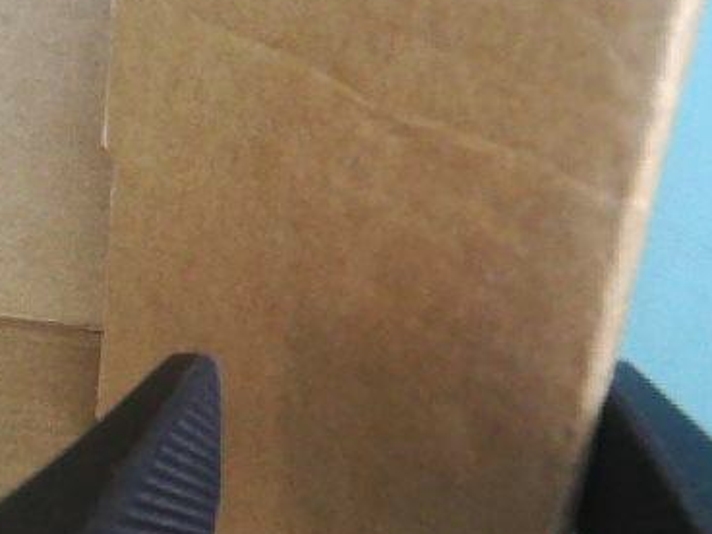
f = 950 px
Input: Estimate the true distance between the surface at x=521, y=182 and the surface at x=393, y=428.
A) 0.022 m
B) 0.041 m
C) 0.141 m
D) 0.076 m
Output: B)
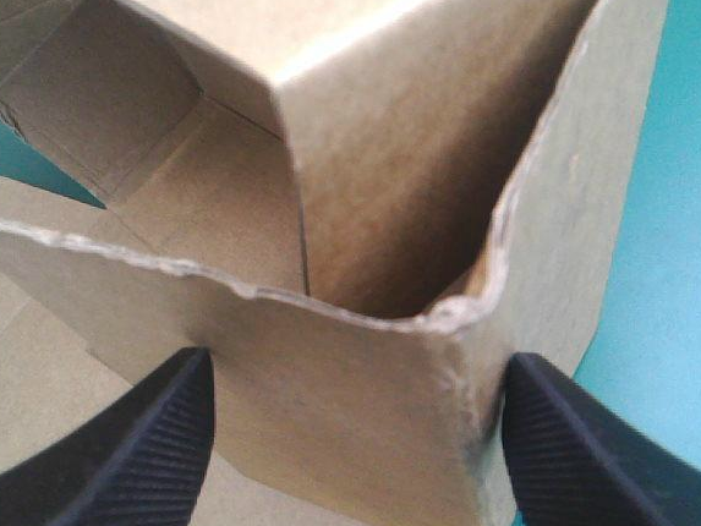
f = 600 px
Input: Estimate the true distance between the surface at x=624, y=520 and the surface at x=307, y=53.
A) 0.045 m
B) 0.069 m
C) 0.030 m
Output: B)
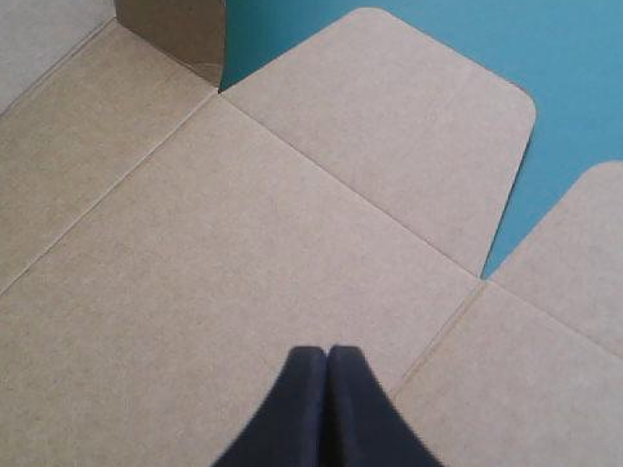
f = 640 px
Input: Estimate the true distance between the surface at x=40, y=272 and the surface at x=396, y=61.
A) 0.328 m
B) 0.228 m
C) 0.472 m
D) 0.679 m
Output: B)
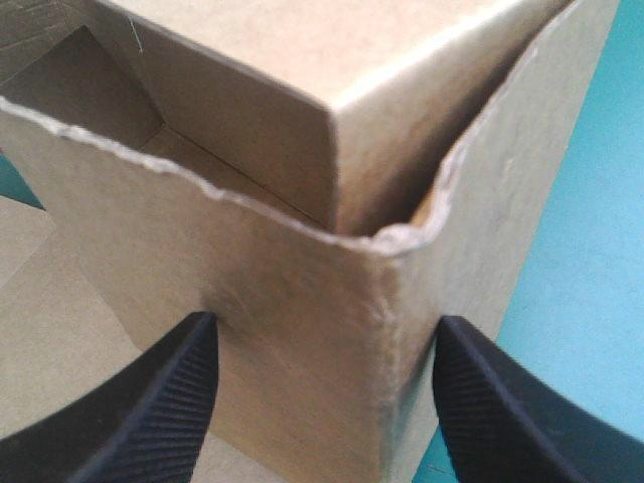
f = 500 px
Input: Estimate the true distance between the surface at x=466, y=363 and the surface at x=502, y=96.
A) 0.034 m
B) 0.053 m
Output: B)
